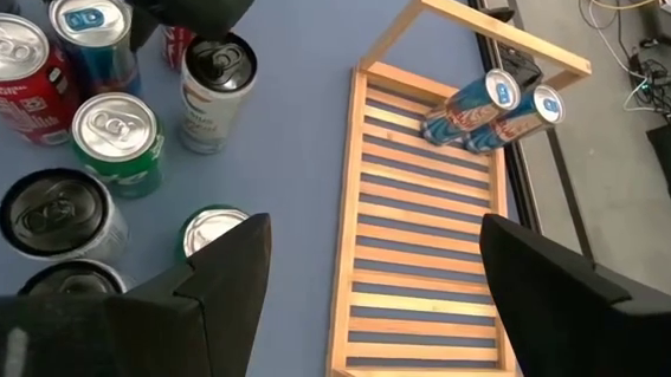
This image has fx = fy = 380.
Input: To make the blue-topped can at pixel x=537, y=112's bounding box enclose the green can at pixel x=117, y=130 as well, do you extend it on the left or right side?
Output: Left.
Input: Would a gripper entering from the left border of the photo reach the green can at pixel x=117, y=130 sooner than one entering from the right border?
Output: Yes.
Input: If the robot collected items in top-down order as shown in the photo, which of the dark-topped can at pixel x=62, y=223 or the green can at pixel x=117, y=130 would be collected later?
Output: The dark-topped can.
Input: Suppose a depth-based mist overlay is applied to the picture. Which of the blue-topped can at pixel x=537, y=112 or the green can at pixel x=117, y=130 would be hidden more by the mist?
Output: The blue-topped can.
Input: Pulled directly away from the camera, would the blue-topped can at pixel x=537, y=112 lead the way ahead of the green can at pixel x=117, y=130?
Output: Yes.
